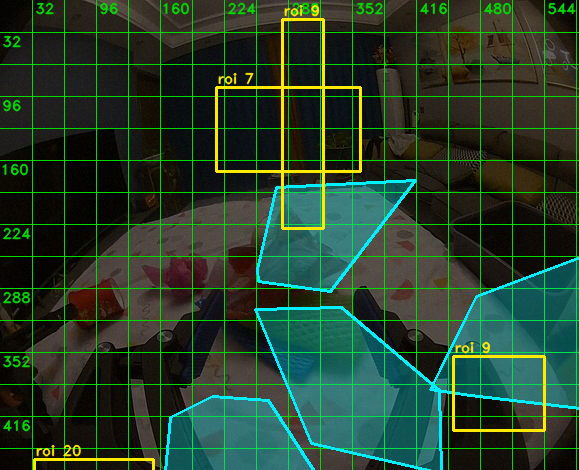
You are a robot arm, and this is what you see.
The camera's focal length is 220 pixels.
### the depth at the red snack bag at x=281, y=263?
0.19 m

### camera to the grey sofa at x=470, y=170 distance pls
1.27 m

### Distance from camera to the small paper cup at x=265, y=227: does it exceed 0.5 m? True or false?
false

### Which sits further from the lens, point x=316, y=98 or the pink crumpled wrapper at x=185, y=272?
point x=316, y=98

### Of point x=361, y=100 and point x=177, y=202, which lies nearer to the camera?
point x=177, y=202

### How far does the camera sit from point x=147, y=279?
0.33 m

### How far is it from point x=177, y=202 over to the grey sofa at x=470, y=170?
2.95 m

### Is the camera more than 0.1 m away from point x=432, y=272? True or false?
true

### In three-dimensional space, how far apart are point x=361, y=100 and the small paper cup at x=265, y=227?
3.39 m

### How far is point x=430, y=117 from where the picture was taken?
2.19 m

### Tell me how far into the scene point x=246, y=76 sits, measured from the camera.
2.56 m

